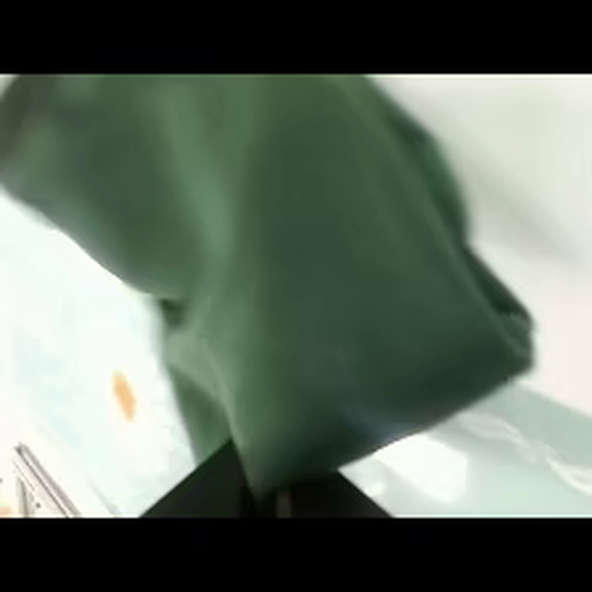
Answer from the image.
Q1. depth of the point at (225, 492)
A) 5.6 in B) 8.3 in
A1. A) 5.6 in

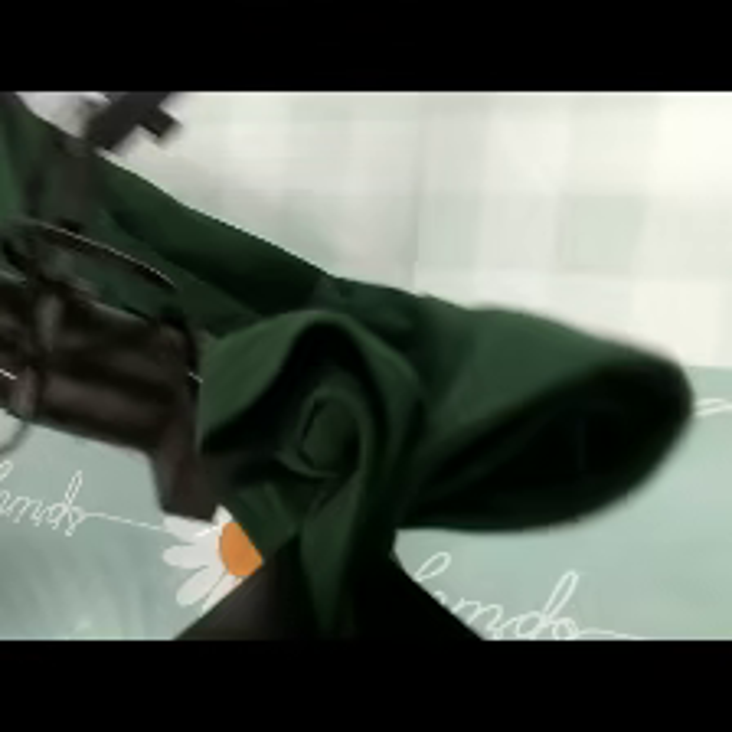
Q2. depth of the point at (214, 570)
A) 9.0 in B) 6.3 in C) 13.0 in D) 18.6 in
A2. D) 18.6 in

